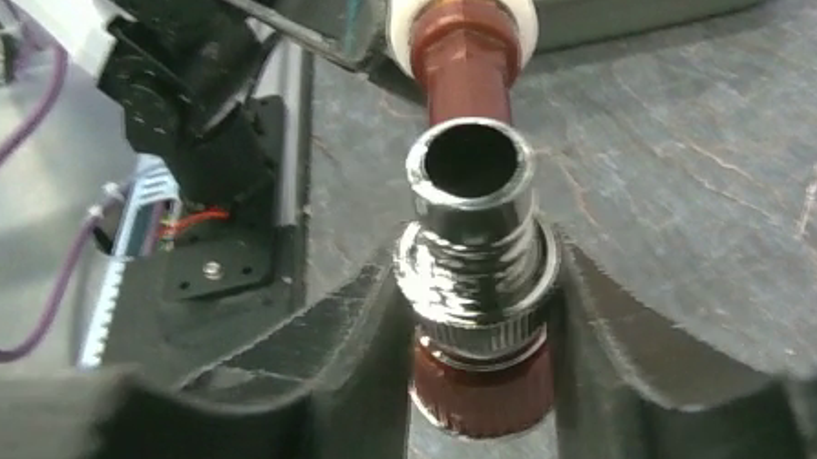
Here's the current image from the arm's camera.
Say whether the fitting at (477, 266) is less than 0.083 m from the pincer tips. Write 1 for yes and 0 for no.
1
